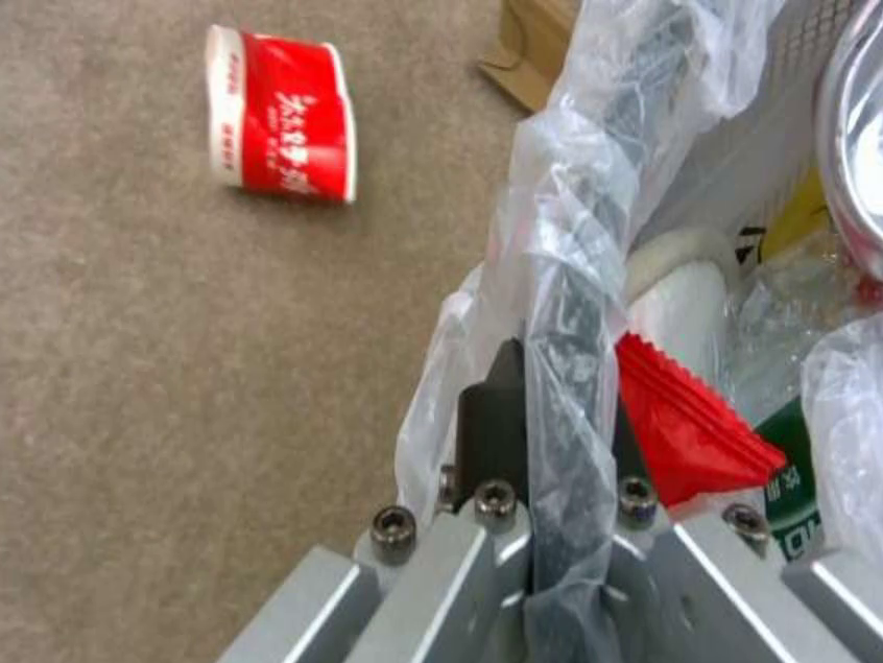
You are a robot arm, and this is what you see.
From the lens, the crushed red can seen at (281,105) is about 39.2 centimetres away.
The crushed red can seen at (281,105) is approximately 10.1 centimetres in width.
